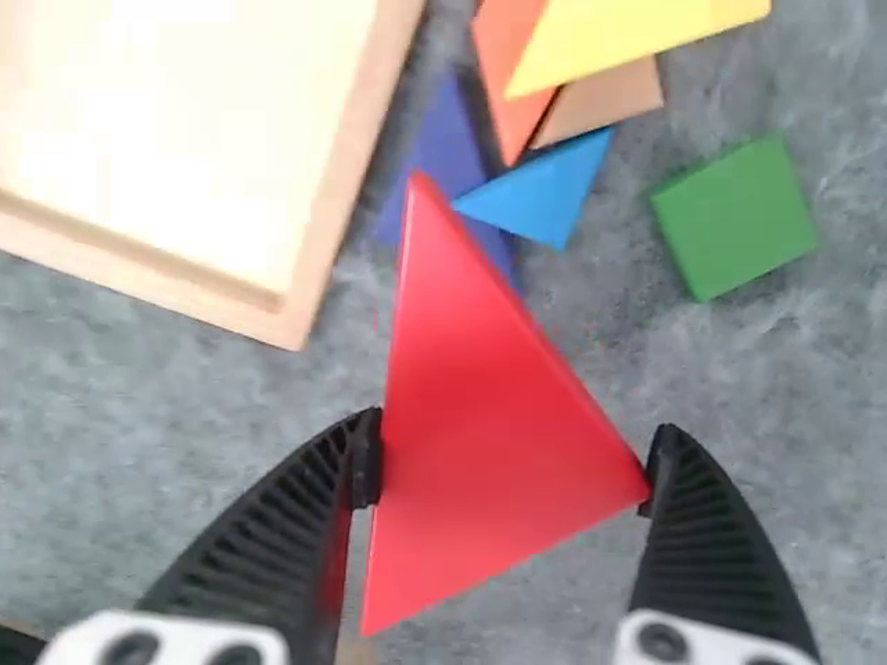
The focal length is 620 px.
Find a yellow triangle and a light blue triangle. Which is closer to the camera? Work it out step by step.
Yellow triangle: at (625, 27), depth ≈ 14.1 cm
Light blue triangle: at (542, 194), depth ≈ 16.1 cm
Depths: 14.1 < 16.1
Closer to the camera: yellow triangle
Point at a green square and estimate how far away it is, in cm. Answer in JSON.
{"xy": [732, 214], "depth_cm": 16.8}
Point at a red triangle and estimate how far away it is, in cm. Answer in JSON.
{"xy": [485, 430], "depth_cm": 11.2}
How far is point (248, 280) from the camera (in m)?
0.178
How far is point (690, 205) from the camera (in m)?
0.167
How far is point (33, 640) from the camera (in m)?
0.232
